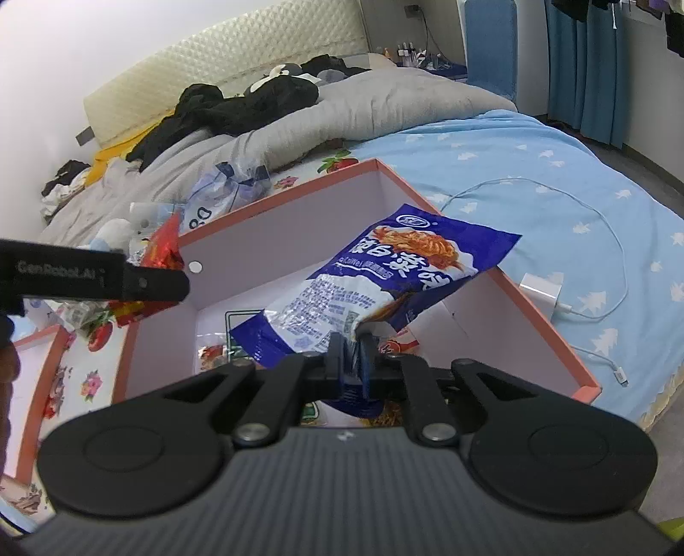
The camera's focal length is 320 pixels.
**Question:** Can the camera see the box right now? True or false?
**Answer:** true

